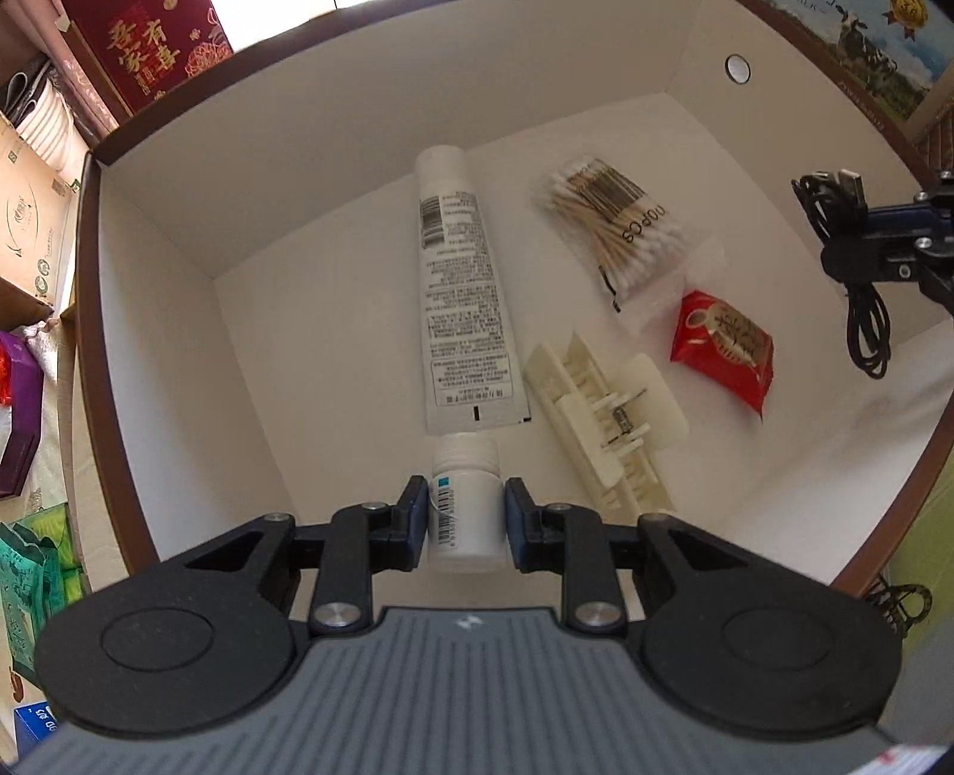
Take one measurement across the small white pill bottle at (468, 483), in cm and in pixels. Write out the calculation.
Real span ≈ 4.7 cm
Edge pixels: (468, 433), (468, 572)
Span in pixels = 572 − 433 = 139 px
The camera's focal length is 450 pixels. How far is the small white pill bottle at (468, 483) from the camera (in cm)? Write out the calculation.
Distance from the camera = focal length × real span ÷ span in pixels = 450 × 4.7 ÷ 139 = 15.2 cm
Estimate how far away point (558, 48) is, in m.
0.185
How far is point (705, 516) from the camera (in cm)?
18.1
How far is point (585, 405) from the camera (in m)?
0.153
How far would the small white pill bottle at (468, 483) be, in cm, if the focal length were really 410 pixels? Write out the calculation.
Distance from the camera = focal length × real span ÷ span in pixels = 410 × 4.7 ÷ 139 = 13.9 cm
